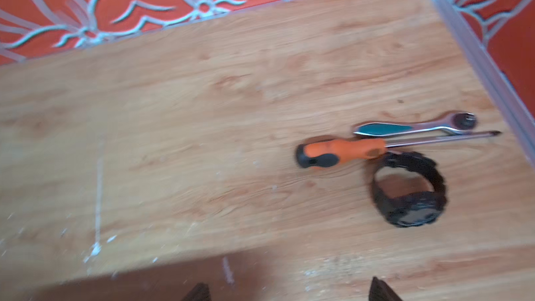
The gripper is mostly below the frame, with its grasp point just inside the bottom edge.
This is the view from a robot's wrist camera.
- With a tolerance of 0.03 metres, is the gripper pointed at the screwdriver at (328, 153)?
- no
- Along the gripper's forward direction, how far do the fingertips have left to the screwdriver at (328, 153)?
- Looks like 17.9 centimetres.
